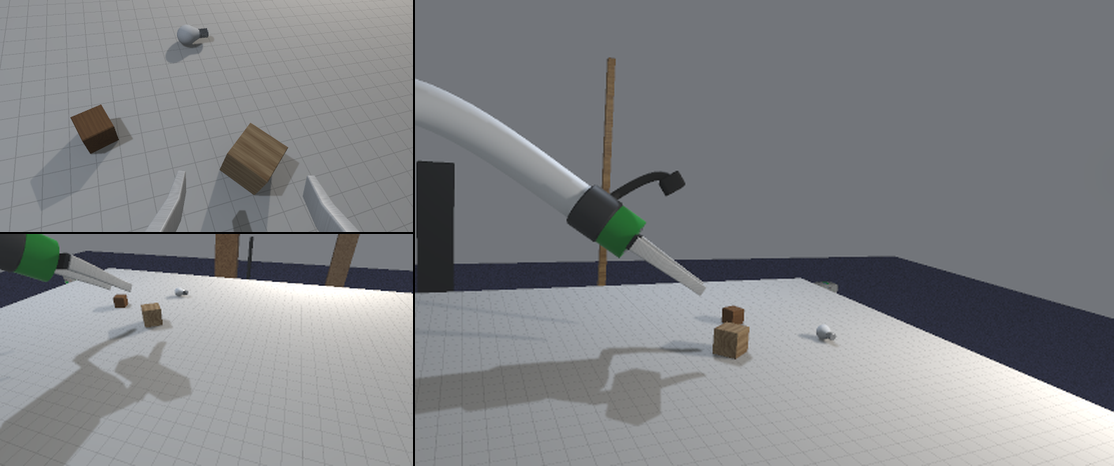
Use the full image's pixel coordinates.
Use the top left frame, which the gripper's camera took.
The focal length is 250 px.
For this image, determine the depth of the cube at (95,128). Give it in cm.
21.4 centimetres.
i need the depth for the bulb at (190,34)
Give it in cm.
30.1 centimetres.
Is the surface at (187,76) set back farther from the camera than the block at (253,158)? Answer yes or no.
Yes.
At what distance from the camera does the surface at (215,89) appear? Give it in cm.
28.7 centimetres.
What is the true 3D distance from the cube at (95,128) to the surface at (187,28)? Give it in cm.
16.0 centimetres.
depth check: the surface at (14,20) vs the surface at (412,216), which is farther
The surface at (14,20).
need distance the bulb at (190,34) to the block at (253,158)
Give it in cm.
17.3 centimetres.
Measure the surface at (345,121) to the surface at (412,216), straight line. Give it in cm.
10.7 centimetres.
